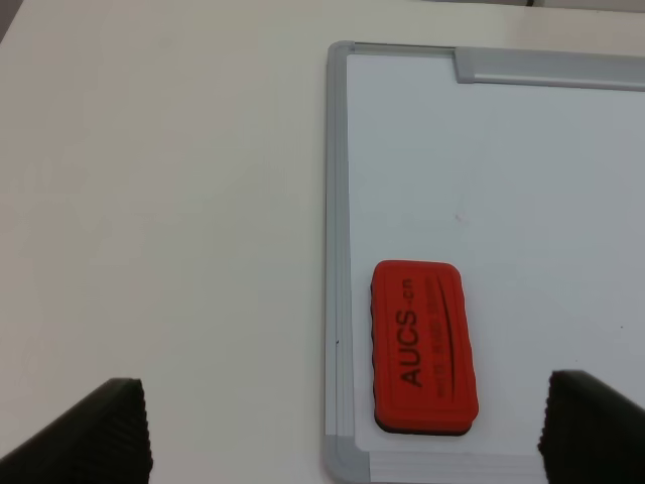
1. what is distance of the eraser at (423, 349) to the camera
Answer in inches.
From where the picture was taken, the eraser at (423, 349) is about 14.6 inches away.
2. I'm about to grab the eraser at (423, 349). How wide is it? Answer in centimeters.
The eraser at (423, 349) is roughly 5.9 centimeters across.
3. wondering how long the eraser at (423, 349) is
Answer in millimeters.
End to end, the eraser at (423, 349) spans about 112 millimeters.
